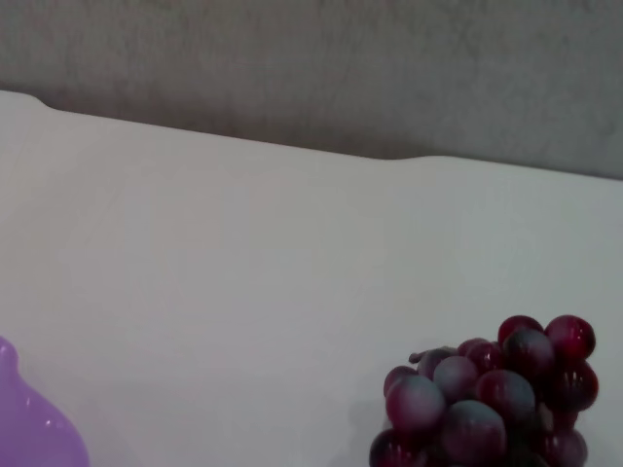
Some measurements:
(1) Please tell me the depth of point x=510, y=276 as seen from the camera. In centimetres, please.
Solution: I'd estimate 38.4 centimetres.
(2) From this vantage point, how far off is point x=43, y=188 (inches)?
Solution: 17.7 inches, roughly.
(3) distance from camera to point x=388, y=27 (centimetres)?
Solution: Depth: 46.8 centimetres.
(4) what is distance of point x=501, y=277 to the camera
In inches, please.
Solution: Its depth is about 15.1 inches.
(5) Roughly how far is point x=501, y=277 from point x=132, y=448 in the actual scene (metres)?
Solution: Approximately 0.243 metres.
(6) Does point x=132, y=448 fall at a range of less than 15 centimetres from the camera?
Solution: No
